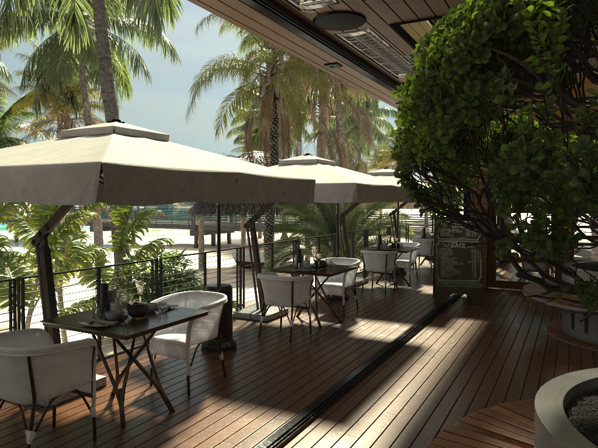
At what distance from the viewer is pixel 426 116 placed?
1601 mm

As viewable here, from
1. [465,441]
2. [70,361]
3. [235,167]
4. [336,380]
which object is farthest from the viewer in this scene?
[336,380]

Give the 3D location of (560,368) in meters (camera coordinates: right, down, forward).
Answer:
(2.63, 1.55, 5.20)

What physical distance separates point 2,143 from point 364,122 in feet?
77.5

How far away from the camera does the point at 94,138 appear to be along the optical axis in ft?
12.1

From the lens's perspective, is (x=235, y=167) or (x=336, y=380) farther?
(x=336, y=380)

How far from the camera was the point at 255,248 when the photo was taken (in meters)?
7.52

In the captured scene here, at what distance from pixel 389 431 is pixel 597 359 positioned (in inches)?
119

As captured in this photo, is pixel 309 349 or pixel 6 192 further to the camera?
pixel 309 349

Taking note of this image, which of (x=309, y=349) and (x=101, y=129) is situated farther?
(x=309, y=349)

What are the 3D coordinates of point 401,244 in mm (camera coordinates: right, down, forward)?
(2023, 593, 10223)

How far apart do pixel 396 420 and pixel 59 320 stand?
2711 millimetres

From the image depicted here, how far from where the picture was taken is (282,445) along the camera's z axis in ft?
11.6

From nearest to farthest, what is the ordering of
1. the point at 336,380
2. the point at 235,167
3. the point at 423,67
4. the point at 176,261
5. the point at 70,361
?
1. the point at 423,67
2. the point at 70,361
3. the point at 235,167
4. the point at 336,380
5. the point at 176,261

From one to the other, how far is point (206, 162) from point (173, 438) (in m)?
1.96

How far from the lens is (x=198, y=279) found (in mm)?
13718

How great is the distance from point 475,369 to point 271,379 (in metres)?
2.04

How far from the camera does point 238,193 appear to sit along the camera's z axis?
3.58m

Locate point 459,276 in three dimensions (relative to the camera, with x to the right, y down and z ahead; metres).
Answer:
(2.62, 1.01, 8.42)

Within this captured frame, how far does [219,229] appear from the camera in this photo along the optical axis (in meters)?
5.83

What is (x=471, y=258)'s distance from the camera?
8.44 m

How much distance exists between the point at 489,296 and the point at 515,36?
8595 mm

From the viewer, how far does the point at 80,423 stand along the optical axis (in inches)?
154
